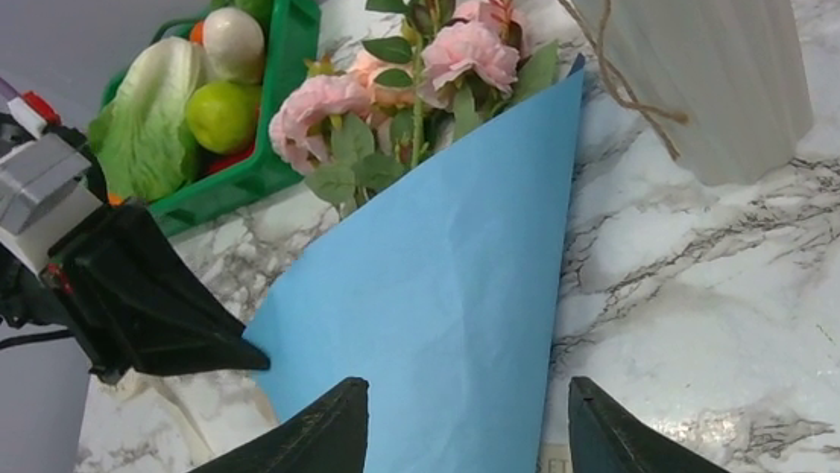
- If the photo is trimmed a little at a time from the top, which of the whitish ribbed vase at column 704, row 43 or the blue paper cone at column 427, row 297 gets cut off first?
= the whitish ribbed vase
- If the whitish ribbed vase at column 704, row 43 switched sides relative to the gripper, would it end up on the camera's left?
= yes
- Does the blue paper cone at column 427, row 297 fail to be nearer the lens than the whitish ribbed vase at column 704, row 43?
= yes
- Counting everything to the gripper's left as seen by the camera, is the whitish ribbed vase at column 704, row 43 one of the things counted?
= no
